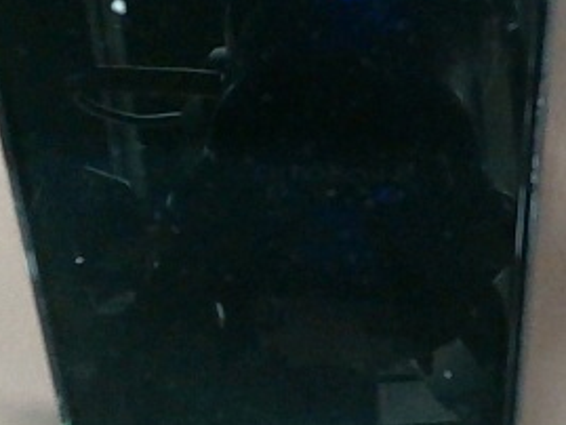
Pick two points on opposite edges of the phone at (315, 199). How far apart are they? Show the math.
Actual size ≈ 6.5 cm
Edges: (16, 198), (533, 201)
Apparent size = √((533 − 16)² + (201 − 198)²) = 517 px
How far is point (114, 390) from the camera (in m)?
0.12
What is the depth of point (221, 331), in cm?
11.0
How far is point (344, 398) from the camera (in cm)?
11.5
